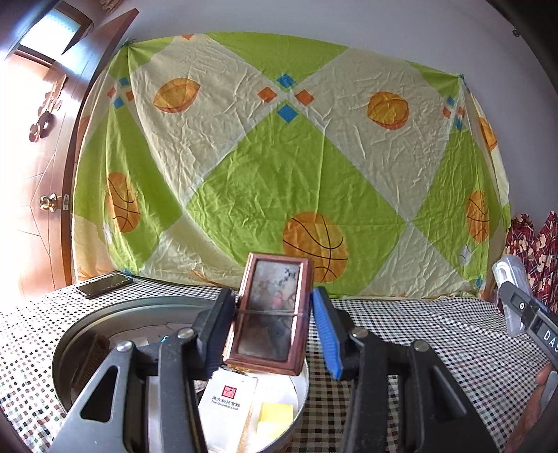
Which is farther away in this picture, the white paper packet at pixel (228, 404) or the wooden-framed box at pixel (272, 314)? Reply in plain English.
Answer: Between the white paper packet at pixel (228, 404) and the wooden-framed box at pixel (272, 314), the greater distance from the camera belongs to the white paper packet.
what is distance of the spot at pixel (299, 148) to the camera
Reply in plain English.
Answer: The spot at pixel (299, 148) has a depth from the camera of 44.5 cm.
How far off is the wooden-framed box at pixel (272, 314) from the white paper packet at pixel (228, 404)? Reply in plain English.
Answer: The white paper packet at pixel (228, 404) and the wooden-framed box at pixel (272, 314) are 10.3 cm apart.
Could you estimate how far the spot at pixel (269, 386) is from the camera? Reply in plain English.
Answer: The z-distance from the camera to the spot at pixel (269, 386) is 20.4 cm.
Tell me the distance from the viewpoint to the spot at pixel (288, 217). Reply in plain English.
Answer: The range from the camera to the spot at pixel (288, 217) is 46.4 cm.
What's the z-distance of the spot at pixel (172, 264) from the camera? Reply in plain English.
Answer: The spot at pixel (172, 264) sits 50.2 cm from the camera.
